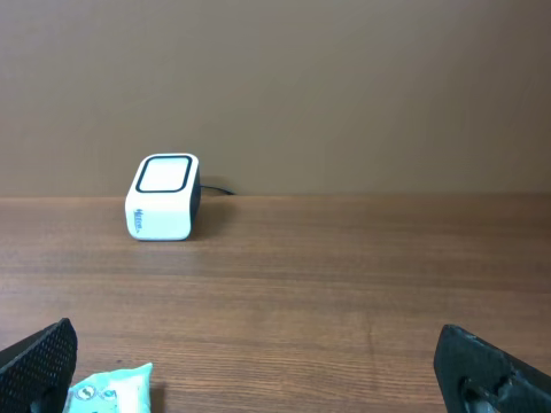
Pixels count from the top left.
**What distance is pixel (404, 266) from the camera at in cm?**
Around 44.6 centimetres.

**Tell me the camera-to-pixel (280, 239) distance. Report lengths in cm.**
I'd say 50.8 centimetres.

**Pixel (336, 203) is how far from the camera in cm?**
About 60.5 centimetres.

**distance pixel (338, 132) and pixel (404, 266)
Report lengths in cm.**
Roughly 24.6 centimetres.

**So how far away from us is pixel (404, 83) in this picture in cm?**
Somewhere near 55.8 centimetres.

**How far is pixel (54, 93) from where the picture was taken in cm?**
Looks like 57.9 centimetres.

